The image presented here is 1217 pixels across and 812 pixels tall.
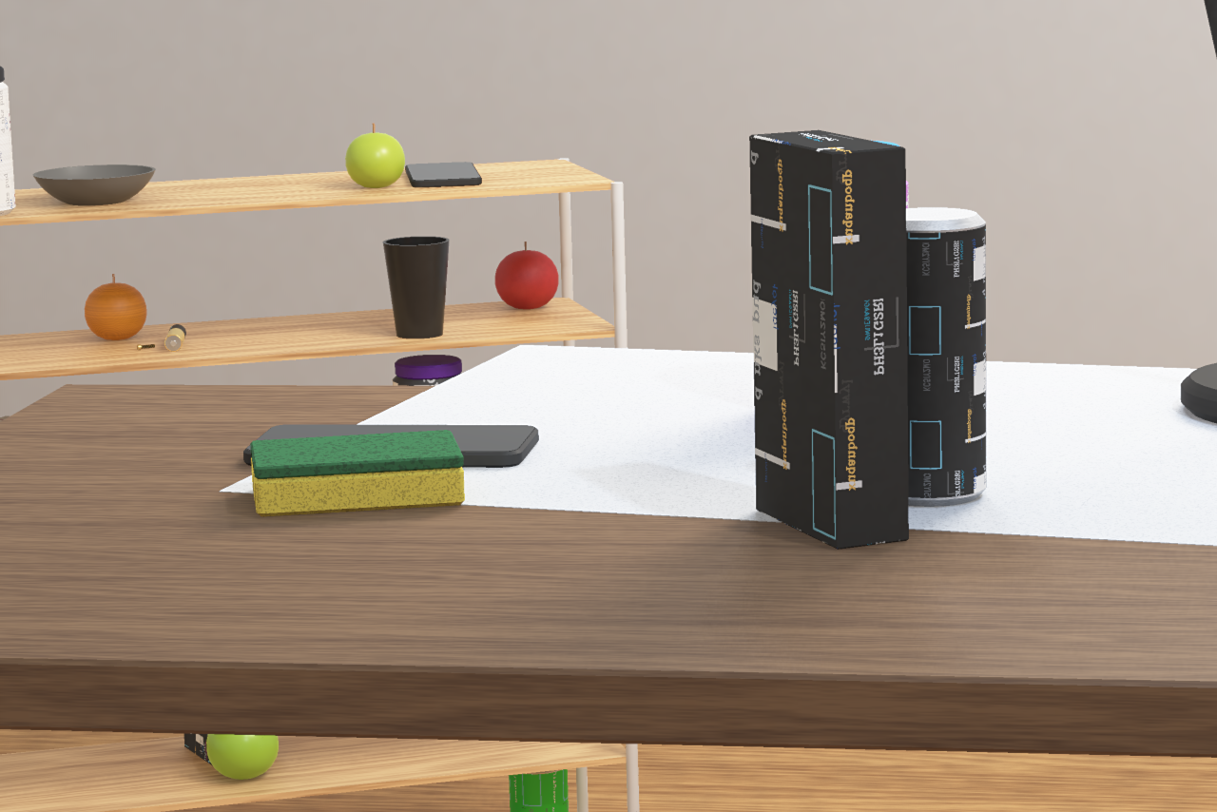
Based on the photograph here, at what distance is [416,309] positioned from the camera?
323.1 cm

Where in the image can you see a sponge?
(357, 473)

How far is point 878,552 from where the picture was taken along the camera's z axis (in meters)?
1.35

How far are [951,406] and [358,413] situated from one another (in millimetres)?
401

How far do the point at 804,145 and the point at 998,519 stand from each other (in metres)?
0.20

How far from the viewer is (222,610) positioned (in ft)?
4.20

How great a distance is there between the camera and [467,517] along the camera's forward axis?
1.44 meters

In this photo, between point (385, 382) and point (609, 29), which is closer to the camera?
point (609, 29)

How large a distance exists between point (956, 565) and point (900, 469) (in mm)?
58

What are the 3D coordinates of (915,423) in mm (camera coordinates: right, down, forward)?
(142, 8, 1419)

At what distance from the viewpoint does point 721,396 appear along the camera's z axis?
170.4cm

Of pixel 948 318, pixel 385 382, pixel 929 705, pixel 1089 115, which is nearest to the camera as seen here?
pixel 929 705

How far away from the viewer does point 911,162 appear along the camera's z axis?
470.7cm

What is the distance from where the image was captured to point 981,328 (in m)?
1.42

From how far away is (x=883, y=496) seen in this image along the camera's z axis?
1.36 metres

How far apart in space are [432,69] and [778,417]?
12.426ft

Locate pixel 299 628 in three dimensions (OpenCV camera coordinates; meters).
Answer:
(-0.125, 0.091, 1.249)
